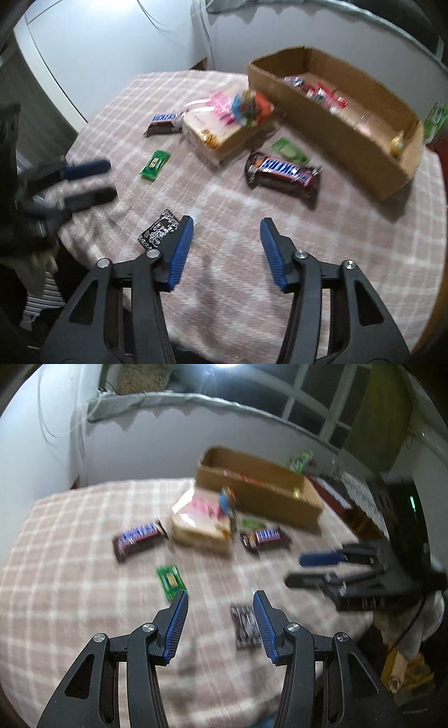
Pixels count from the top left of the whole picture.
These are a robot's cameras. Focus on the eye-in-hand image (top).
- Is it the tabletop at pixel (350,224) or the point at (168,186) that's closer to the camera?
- the tabletop at pixel (350,224)
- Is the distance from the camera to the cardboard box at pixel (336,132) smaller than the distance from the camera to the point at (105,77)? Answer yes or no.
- yes
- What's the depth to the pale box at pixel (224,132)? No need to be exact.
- 19 centimeters
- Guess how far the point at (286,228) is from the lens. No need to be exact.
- 15 centimeters
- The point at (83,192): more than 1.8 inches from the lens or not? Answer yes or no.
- yes
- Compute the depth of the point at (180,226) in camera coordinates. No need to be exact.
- 10 centimeters
